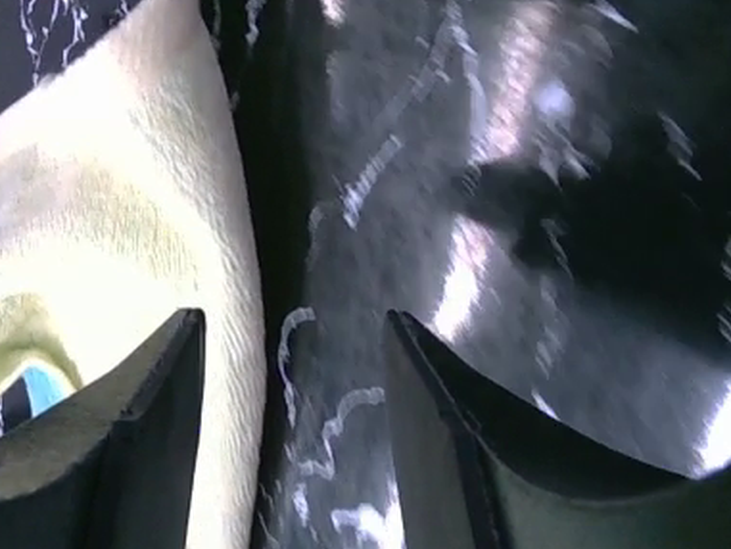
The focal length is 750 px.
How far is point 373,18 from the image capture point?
16.4cm

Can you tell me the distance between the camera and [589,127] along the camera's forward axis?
0.15 meters

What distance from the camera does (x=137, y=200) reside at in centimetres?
21.1

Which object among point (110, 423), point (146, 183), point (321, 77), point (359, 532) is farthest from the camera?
point (359, 532)

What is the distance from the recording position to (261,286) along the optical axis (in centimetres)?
21.3

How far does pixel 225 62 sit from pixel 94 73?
0.123 feet

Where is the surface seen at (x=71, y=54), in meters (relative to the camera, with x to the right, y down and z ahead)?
(-0.094, -0.070, 0.228)

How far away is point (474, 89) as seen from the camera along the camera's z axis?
0.16m

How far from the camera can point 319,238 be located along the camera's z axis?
0.638 ft

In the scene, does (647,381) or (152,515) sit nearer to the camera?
(152,515)

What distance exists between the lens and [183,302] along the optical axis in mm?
213

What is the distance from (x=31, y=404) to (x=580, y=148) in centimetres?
25.6

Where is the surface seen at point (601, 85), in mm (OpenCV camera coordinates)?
(44, -35, 142)

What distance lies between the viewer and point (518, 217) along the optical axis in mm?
161

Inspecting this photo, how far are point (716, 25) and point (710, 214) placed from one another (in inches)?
1.29

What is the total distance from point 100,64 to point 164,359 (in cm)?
11.5

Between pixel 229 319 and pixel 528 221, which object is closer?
pixel 528 221

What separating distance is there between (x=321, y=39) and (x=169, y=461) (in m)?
0.11

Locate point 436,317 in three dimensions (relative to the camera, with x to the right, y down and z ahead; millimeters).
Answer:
(17, 10, 182)

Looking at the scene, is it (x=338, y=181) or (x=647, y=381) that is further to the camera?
(x=338, y=181)

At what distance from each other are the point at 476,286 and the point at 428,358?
0.06 metres

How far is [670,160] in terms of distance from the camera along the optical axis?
140 mm

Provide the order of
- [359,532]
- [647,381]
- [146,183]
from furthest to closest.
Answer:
[359,532], [146,183], [647,381]
